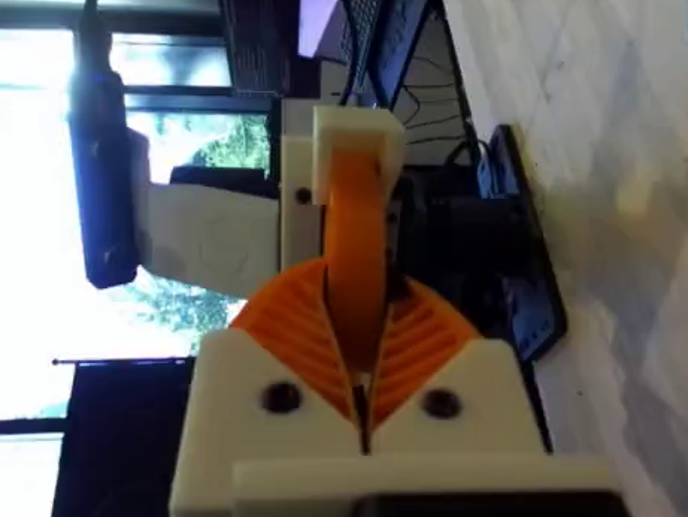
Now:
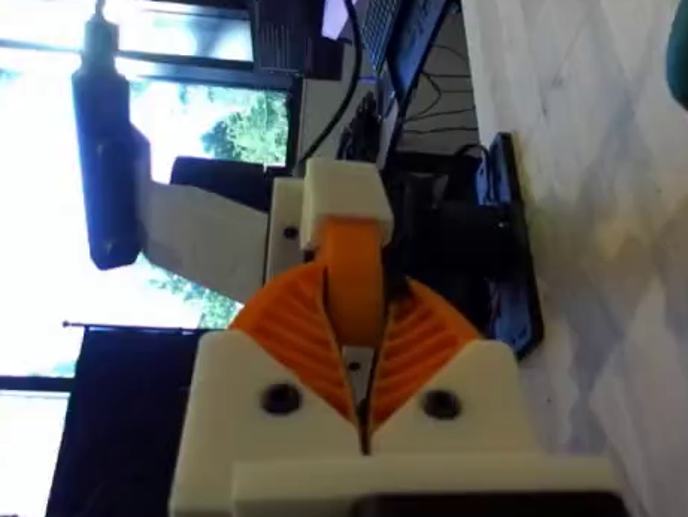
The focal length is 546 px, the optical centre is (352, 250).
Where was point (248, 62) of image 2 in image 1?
[225, 86]
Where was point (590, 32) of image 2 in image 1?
[591, 10]
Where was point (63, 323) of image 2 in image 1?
[53, 361]
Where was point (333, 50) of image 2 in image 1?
[310, 68]
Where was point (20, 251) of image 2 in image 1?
[3, 292]
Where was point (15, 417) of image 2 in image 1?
[6, 463]
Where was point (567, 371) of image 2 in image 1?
[598, 360]
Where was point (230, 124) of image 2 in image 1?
[209, 152]
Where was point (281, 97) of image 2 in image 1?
[259, 121]
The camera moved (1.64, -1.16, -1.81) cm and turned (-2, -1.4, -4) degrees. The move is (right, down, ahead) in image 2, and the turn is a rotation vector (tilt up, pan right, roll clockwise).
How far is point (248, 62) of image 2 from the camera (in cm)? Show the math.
In image 1: (225, 86)
Lens distortion: small
With the camera's turn undone = (225, 86) rotated by (2, 1.4, 4) degrees = (250, 58)
Parallax in y = 58 - 62 = -4 px, too small to triangulate
Estimated depth ~ 306.6 cm
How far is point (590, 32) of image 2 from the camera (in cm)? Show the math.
In image 1: (591, 10)
Lens distortion: small
With the camera's turn undone = (591, 10) rotated by (2, 1.4, 4) degrees = (628, 2)
Parallax in x = 628 - 590 = 38 px
Pixels from centre = 628 - 352 = 276 px
Depth = (focal length * move right - pixels from centre * move ahead) / parallax = (546 * 1.64 - 276 * (-1.81)) / 38 = (895.44 - (-499.56)) / 38 = 1395 / 38 = 36.7 cm
